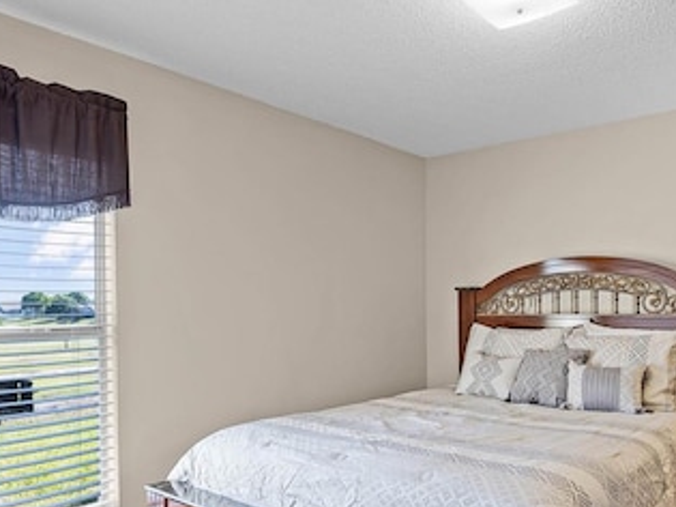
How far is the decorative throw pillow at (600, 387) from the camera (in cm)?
313.9
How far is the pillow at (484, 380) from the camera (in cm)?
367.6
